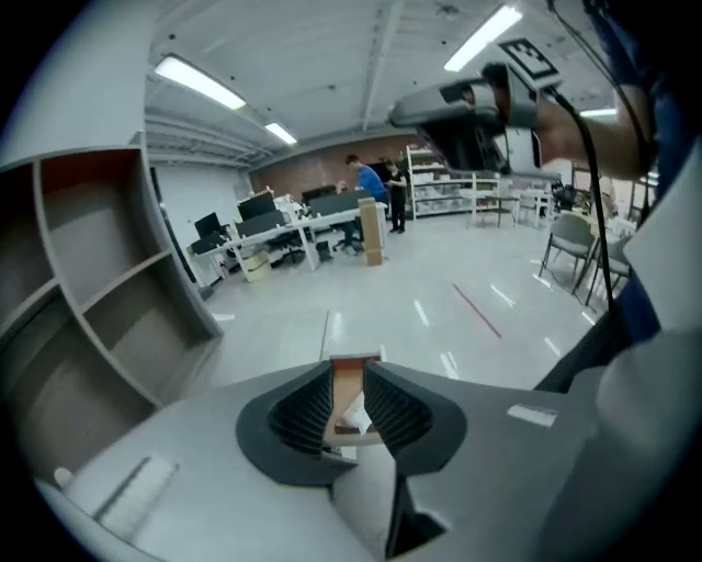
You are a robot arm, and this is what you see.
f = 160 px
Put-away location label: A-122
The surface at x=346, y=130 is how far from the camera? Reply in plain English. Roughly 364 cm from the viewpoint.
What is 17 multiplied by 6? 17 multiplied by 6 is 102.
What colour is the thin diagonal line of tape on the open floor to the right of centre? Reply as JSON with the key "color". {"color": "red"}
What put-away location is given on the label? A-122
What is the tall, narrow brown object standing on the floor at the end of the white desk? a cardboard box
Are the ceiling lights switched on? Yes, the ceiling lights are on.
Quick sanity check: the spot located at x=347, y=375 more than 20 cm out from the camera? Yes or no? Yes
